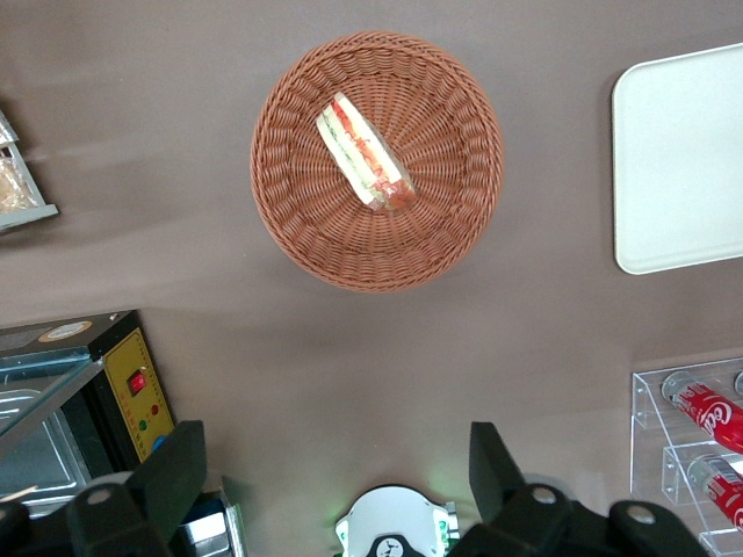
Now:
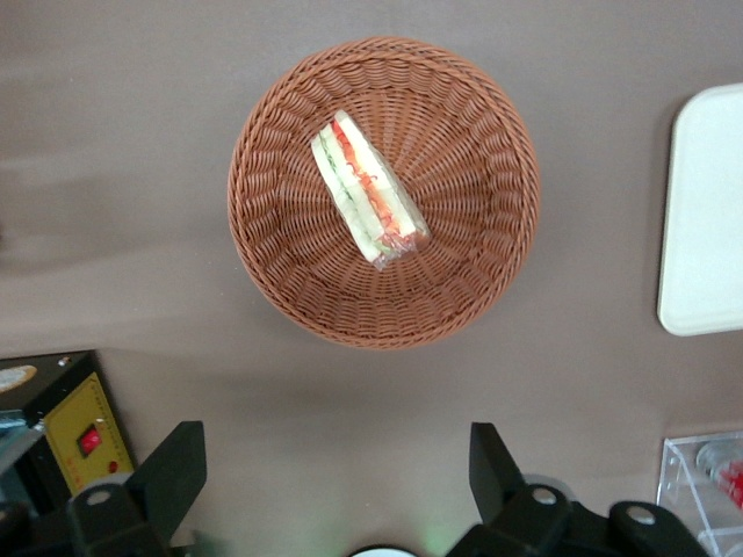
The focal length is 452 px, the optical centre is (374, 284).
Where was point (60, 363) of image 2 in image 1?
[111, 318]
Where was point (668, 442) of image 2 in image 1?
[636, 374]
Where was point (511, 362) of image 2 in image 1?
[493, 306]
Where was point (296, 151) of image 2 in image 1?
[304, 129]
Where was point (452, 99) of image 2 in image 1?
[428, 80]
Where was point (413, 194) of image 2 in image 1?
[401, 159]
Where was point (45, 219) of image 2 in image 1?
[98, 197]
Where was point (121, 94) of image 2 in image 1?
[161, 89]
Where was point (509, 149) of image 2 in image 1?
[476, 117]
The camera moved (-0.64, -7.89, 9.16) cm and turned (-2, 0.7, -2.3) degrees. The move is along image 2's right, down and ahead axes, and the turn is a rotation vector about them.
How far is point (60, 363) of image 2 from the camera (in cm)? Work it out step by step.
Same point in image 1: (111, 318)
Lens distortion: small
With the camera's turn undone = (111, 318) rotated by (2, -0.7, 2.3) degrees = (103, 292)
Shift in y = 292 - 363 = -71 px
Pixels from centre = 292 - 284 = 8 px
Depth = (focal length × move down - pixels from centre × move ahead) / shift = (452 × (-7.89) - 8 × 9.16) / (-71) = (-3566.28 - 73.28) / (-71) = -3639.56 / (-71) = 51.3 cm
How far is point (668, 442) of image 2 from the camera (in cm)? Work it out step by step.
Same point in image 1: (636, 374)
Lens distortion: small
With the camera's turn undone = (636, 374) rotated by (2, -0.7, 2.3) degrees = (624, 367)
Shift in y = 367 - 442 = -75 px
Pixels from centre = 367 - 284 = 83 px
Depth = (focal length × move down - pixels from centre × move ahead) / shift = (452 × (-7.89) - 83 × 9.16) / (-75) = (-3566.28 - 760.28) / (-75) = -4326.56 / (-75) = 57.7 cm
